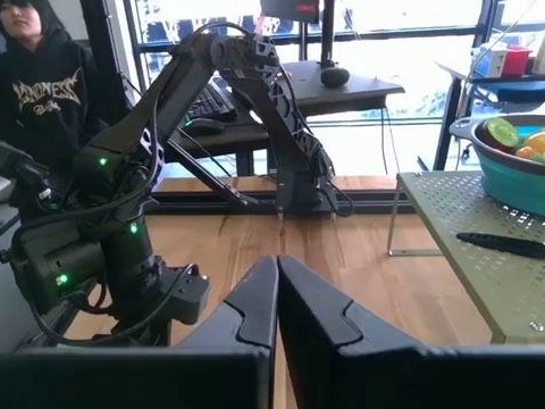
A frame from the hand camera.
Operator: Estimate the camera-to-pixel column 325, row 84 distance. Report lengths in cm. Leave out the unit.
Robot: 114.2
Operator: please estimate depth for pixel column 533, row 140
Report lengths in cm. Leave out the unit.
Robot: 47.2
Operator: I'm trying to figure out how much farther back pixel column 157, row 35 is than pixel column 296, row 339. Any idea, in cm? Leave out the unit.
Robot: 338.3
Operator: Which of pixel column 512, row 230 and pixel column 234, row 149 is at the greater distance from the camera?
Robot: pixel column 234, row 149
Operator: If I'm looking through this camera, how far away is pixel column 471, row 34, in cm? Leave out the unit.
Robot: 340.0
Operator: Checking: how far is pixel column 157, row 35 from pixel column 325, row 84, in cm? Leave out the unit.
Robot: 293.4
